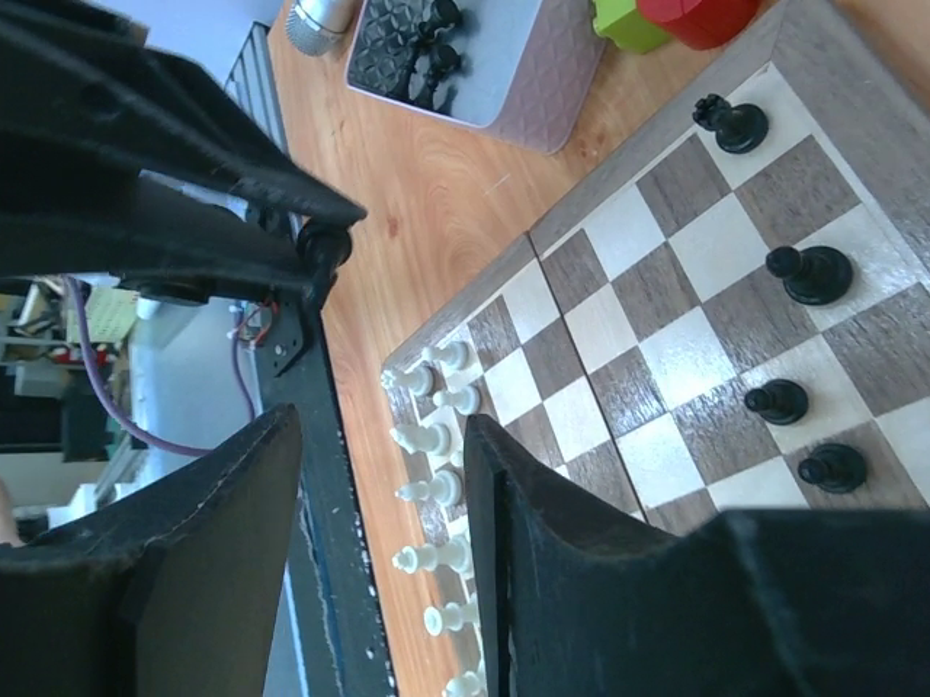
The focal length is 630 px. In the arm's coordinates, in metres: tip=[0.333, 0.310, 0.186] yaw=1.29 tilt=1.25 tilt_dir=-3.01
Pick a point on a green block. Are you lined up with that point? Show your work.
Green block: at (631, 28)
Spot straight below the gripper: (682, 430)
Gap right in the picture ≈ -0.007 m
Gap up in the picture ≈ 0.177 m
Picture right, in the arm's axes = (cos(yaw), sin(yaw)) = (cos(1.29), sin(1.29)) = (0.277, 0.961)
Picture up, in the arm's axes = (-sin(yaw), cos(yaw)) = (-0.961, 0.277)
Move = gap right × picture right + gap up × picture up = -0.007 × (0.277, 0.961) + 0.177 × (-0.961, 0.277) = (-0.172, 0.042) m
Target = tip + move = (0.333, 0.310) + (-0.172, 0.042) = (0.161, 0.352) m
Length of the move = √((-0.172)² + 0.042²) = 0.177 m
Lined up (within 0.02 m)? 0.177 ≥ 0.02, so no
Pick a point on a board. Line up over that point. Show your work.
Board: at (627, 320)
Spot straight below the gripper: (682, 430)
Gap right in the picture ≈ -0.021 m
Gap up in the picture ≈ 0.046 m
Picture right, in the arm's axes = (cos(yaw), sin(yaw)) = (cos(1.29), sin(1.29)) = (0.277, 0.961)
Picture up, in the arm's axes = (-sin(yaw), cos(yaw)) = (-0.961, 0.277)
Move = gap right × picture right + gap up × picture up = -0.021 × (0.277, 0.961) + 0.046 × (-0.961, 0.277) = (-0.050, -0.007) m
Target = tip + move = (0.333, 0.310) + (-0.050, -0.007) = (0.283, 0.303) m
Length of the move = √((-0.050)² + (-0.007)²) = 0.050 m
Lined up before the move (within 0.02 m)? 0.050 ≥ 0.02, so no
